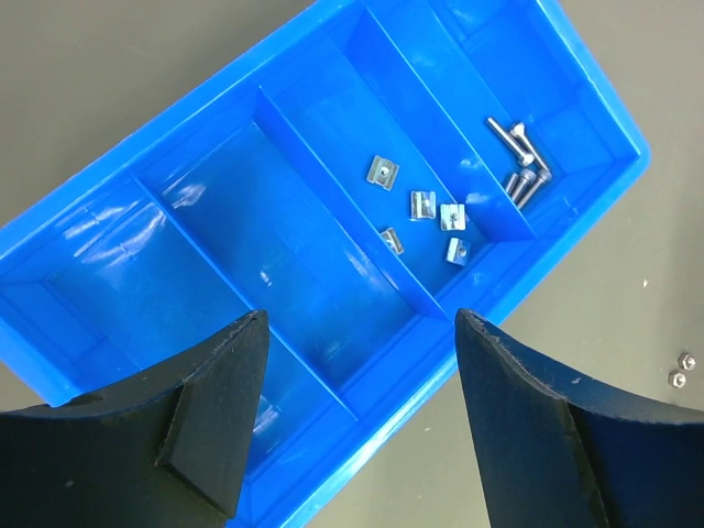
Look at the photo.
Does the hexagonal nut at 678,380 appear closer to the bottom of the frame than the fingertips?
Yes.
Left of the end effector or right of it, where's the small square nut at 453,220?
Right, that's it.
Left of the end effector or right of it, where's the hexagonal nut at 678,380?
Right, that's it.
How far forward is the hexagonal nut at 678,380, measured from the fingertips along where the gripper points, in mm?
The hexagonal nut at 678,380 is 92 mm ahead.
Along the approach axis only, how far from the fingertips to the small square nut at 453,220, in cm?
Around 15.2 cm forward.
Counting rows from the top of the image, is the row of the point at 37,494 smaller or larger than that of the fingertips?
The row number is larger for the point at 37,494.
